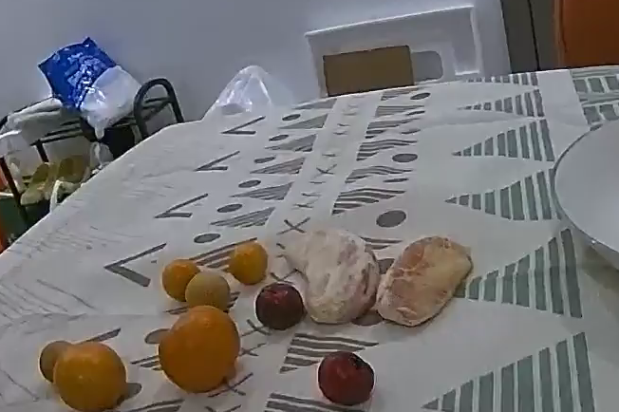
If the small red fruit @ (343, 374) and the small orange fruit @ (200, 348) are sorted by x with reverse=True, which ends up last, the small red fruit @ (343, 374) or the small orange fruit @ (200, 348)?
The small orange fruit
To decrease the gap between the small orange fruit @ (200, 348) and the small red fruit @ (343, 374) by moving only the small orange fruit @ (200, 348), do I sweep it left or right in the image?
Right
